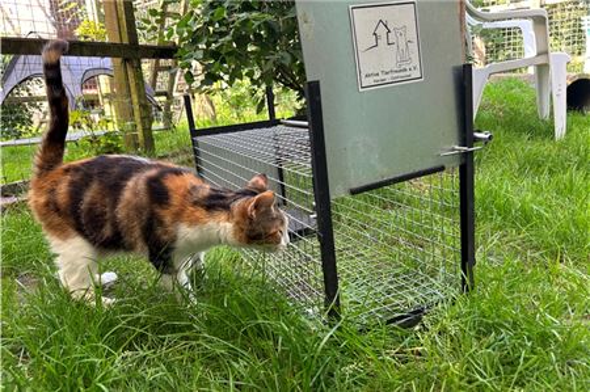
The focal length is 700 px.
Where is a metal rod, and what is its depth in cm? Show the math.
Pixel: (321, 198)
Edges: (314, 80), (334, 316)
Apparent span = √((334 - 314)² + (316 - 80)²) = 237 px
True span ≈ 36.4 cm
Depth = focal length × true span / apparent span = 700 × 36.4 / 237 = 107.5 cm
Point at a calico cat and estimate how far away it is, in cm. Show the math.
Pixel: (137, 206)
Edges: (34, 172), (286, 245)
Apparent span = √((286 - 34)² + (245 - 172)²) = 262 px
True span ≈ 48.3 cm
Depth = focal length × true span / apparent span = 700 × 48.3 / 262 = 129.0 cm
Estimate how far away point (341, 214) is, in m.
1.629
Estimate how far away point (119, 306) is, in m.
1.170
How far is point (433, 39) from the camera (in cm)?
112.0
